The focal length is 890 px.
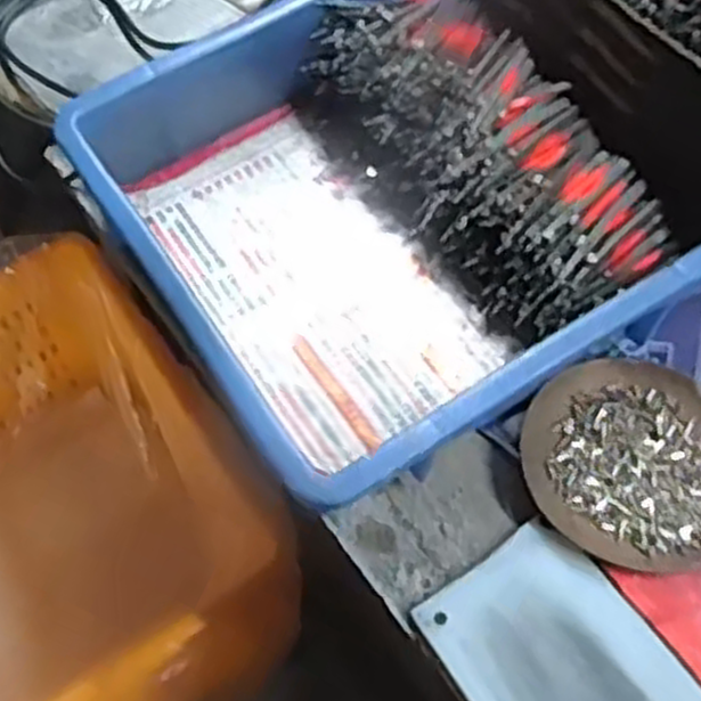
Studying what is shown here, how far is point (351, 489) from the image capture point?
1.334ft

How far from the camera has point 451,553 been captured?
47.1 cm

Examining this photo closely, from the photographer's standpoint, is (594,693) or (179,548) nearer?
(594,693)

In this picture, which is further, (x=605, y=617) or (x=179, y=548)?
(x=179, y=548)

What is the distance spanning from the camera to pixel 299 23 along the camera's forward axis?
0.56 m

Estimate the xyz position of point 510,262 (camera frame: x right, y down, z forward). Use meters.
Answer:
(0.085, -0.047, 0.511)

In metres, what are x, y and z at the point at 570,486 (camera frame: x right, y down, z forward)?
(0.111, 0.072, 0.479)

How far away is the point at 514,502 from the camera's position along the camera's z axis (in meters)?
0.49

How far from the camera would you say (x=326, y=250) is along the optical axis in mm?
558

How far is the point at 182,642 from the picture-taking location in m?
0.58

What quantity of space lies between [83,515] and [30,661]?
0.474 ft

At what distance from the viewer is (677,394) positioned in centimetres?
51.0

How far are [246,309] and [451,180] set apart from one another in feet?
0.46

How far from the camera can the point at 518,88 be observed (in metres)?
0.56

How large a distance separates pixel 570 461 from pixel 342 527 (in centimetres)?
12.5

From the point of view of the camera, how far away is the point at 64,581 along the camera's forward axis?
819 mm

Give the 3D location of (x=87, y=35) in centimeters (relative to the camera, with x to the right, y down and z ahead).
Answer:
(-20.2, -23.8, 66.3)

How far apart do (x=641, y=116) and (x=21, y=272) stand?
18.49 inches

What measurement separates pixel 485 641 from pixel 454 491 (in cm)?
8.4

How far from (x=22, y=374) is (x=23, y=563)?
0.612 ft
